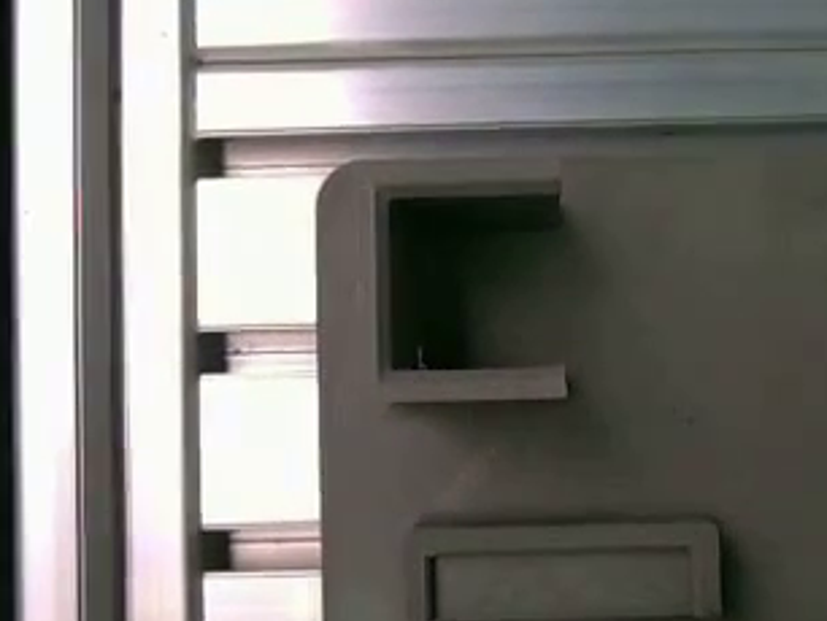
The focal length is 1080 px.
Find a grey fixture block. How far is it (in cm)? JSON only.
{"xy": [587, 568], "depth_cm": 20.1}
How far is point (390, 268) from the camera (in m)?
0.176
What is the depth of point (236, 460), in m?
0.218
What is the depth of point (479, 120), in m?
0.222
